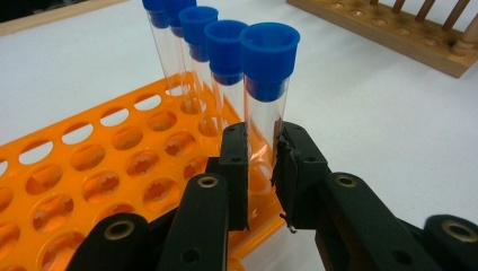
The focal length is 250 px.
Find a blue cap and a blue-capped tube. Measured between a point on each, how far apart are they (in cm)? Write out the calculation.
Blue cap: at (221, 31), depth ~ 7.5 cm
Blue-capped tube: at (270, 38), depth ~ 6.8 cm
Gap across the image ~ 1.5 cm
Depth gap = 7.5 - 6.8 = 0.7 cm
Straight-line distance = sqrt(gap across the image**2 + depth gap**2) = sqrt(1.5**2 + 0.7**2) = 1.7 cm
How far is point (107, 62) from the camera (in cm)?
27.3
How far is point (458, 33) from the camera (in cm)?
27.9
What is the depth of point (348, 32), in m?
0.31
